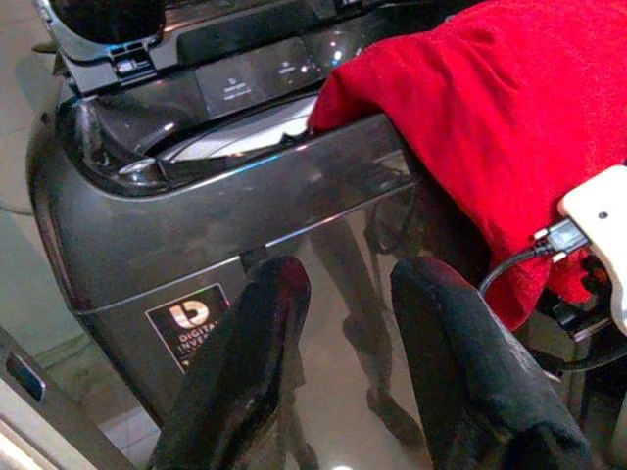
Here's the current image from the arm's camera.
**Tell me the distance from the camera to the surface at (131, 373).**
Close to 9.9 inches.

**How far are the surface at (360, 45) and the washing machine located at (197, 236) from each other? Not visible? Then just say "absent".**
Somewhere around 20.8 inches.

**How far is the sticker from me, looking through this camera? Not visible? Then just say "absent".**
Its depth is about 9.7 inches.

